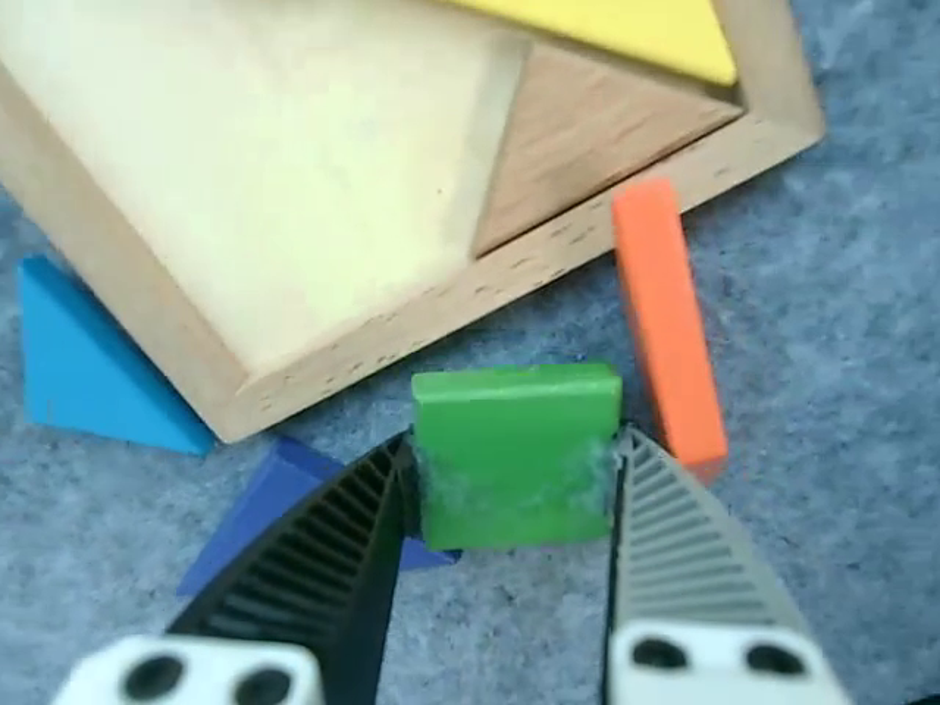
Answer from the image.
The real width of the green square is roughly 3 centimetres.
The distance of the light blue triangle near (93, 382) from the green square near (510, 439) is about 8 centimetres.
